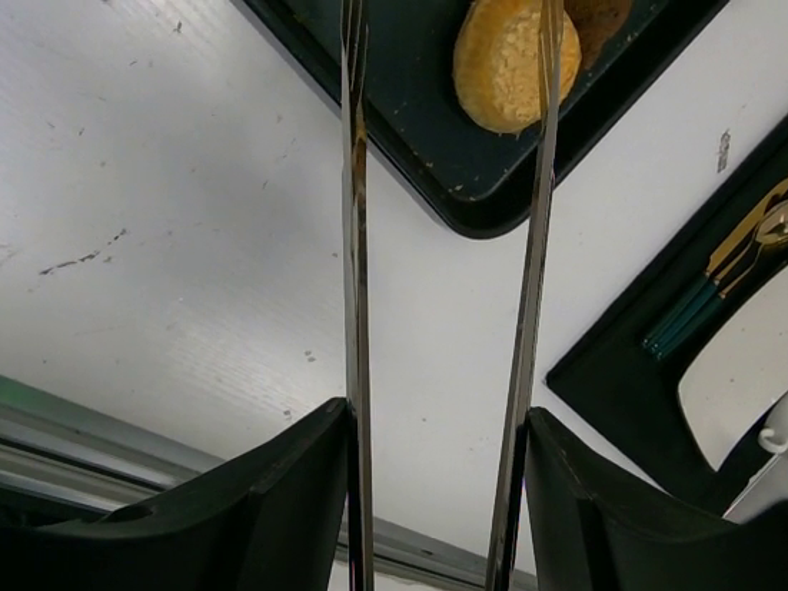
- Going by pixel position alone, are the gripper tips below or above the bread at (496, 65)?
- Below.
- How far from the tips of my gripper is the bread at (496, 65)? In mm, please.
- Roughly 184 mm.
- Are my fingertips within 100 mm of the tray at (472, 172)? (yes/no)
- No.
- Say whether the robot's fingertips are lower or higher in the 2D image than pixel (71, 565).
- Higher.
